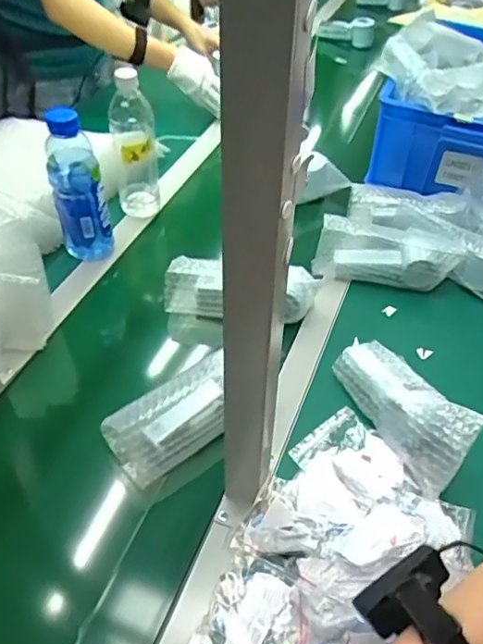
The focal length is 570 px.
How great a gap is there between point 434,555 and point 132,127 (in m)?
0.746

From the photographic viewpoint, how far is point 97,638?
1.115 m

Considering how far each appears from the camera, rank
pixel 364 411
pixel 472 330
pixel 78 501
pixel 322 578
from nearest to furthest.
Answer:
pixel 322 578, pixel 364 411, pixel 472 330, pixel 78 501

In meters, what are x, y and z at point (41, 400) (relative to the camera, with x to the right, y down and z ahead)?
(-0.276, 0.109, 0.796)

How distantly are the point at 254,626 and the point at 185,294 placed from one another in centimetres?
43.4

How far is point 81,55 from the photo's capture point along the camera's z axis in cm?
113.7

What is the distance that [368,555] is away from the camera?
1.632 feet

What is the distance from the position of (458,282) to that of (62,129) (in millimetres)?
592

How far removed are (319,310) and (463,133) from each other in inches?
14.81

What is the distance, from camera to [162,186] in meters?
0.957

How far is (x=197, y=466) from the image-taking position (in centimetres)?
63.3

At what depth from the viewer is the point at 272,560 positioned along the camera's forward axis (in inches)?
21.16

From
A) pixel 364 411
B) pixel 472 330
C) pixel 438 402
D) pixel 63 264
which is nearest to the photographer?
pixel 438 402

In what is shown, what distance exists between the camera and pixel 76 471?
40.61 inches

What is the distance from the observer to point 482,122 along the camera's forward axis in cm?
88.5

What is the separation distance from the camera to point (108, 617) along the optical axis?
3.703 feet

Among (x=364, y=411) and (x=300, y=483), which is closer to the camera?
(x=300, y=483)

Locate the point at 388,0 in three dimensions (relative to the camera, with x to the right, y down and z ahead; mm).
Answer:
(430, -935, 1694)

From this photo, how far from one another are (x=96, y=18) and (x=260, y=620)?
1035mm

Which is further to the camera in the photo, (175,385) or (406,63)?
(406,63)

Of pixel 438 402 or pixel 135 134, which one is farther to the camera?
pixel 135 134

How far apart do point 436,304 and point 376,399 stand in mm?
242

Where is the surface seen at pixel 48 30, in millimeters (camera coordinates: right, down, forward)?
(-353, -533, 1104)
